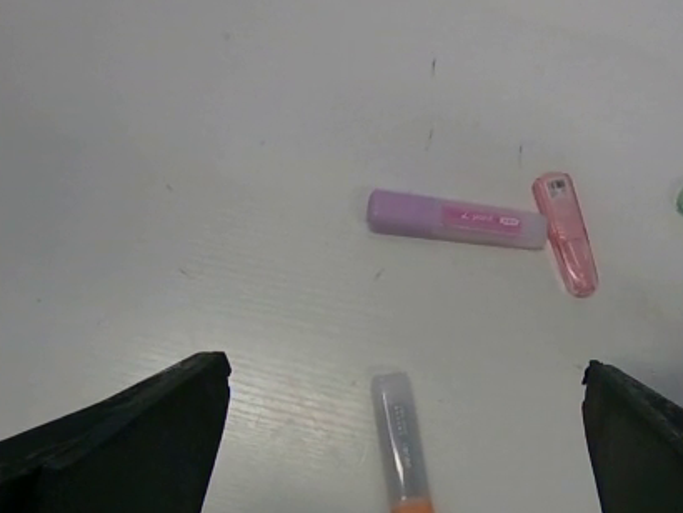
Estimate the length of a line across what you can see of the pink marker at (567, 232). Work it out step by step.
Physical size ≈ 8.5 cm
Endpoints: (547, 173), (588, 294)
Size in pixels = √((588 − 547)² + (294 − 173)²) = 128 px
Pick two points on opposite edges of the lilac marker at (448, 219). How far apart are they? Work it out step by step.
Physical size ≈ 11.7 cm
Endpoints: (366, 210), (545, 231)
Size in pixels = √((545 − 366)² + (231 − 210)²) = 180 px
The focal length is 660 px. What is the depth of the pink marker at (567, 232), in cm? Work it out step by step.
Depth = focal length × physical size / size in pixels = 660 × 8.5 / 128 = 43.8 cm
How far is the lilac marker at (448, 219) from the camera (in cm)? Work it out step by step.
Depth = focal length × physical size / size in pixels = 660 × 11.7 / 180 = 42.9 cm
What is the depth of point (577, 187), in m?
0.454
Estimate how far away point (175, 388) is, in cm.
12.1
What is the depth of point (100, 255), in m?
0.386
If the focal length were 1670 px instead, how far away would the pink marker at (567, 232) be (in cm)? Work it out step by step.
Depth = focal length × physical size / size in pixels = 1670 × 8.5 / 128 = 110.9 cm
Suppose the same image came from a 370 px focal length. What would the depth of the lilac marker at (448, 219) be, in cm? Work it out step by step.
Depth = focal length × physical size / size in pixels = 370 × 11.7 / 180 = 24.1 cm
